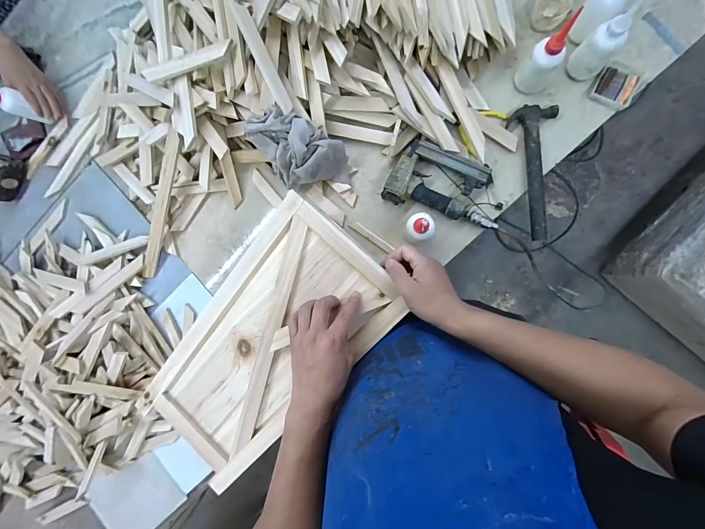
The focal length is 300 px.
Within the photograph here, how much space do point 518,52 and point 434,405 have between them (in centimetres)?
73.3

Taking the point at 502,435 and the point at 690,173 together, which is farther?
the point at 690,173

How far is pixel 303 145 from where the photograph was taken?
594 mm

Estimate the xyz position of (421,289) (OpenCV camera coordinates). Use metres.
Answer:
(0.093, 0.034, 0.408)

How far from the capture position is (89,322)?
2.285 ft

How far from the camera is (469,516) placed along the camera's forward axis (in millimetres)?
194

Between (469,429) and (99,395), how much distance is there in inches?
32.21

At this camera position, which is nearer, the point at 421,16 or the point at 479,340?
the point at 479,340

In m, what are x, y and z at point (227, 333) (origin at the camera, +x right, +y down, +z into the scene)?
(-0.206, 0.114, 0.502)

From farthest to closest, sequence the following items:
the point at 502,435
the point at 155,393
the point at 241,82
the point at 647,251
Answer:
1. the point at 647,251
2. the point at 241,82
3. the point at 155,393
4. the point at 502,435

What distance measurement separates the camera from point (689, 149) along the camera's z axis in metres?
1.179

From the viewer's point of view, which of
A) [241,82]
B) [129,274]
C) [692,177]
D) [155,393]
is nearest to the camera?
[155,393]

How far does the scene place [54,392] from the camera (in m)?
0.668

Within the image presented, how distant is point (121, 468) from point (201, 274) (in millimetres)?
538

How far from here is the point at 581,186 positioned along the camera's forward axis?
3.979ft

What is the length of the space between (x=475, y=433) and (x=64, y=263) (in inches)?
38.98

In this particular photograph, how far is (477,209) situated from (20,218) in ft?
3.734

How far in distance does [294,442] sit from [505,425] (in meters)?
0.240

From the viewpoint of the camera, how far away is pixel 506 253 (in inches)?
49.62

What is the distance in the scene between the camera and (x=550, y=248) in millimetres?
1229

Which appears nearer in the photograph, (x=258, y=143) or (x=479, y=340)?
(x=479, y=340)

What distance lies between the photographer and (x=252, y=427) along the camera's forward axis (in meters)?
0.489

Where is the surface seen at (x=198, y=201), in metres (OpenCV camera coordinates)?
(-0.375, -0.153, 0.738)
